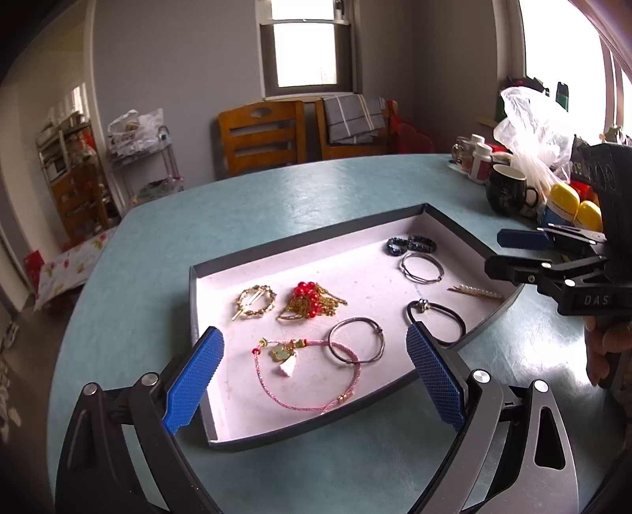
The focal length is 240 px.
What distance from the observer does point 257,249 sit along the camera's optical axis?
9.33 inches

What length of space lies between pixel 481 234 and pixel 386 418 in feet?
0.991

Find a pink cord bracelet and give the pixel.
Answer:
(308, 376)

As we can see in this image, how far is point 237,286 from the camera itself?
0.247 metres

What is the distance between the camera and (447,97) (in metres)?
0.903

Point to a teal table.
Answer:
[277,206]

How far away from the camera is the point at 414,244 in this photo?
28.1 cm

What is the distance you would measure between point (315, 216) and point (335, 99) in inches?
35.91

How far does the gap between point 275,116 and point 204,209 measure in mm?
864

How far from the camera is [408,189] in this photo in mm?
425

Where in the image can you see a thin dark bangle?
(358, 340)

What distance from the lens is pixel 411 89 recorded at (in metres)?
1.103

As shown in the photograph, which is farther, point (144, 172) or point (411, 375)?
point (144, 172)

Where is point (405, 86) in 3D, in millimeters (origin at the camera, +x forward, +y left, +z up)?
(1089, -526, 1029)

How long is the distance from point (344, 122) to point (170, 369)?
1.175 m

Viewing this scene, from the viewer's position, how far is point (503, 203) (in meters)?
0.331

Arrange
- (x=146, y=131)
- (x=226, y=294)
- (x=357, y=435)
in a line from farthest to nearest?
(x=146, y=131) → (x=226, y=294) → (x=357, y=435)

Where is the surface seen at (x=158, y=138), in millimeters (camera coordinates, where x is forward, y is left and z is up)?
(825, 709, 553)

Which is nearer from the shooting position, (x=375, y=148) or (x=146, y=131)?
(x=146, y=131)

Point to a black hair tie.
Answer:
[437, 320]

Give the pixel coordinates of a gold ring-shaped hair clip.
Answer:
(255, 301)

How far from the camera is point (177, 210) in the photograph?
0.412 metres

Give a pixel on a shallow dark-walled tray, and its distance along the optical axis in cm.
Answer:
[449, 227], 26.6 cm
